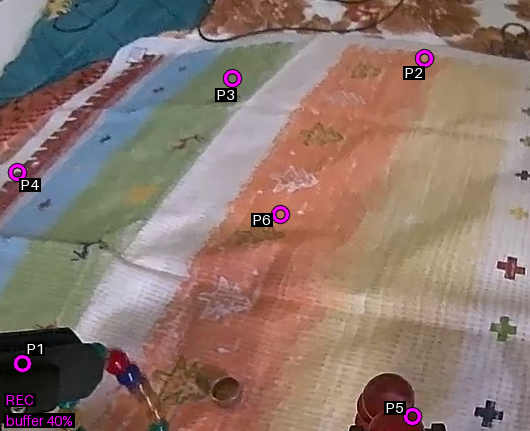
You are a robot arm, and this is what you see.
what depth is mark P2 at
around 22.7 inches
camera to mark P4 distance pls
around 23.6 inches
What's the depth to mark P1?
around 5.1 inches
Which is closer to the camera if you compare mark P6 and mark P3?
mark P6
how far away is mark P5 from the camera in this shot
around 4.3 inches
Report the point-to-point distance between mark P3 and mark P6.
around 11.0 inches
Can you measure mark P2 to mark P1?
around 22.3 inches
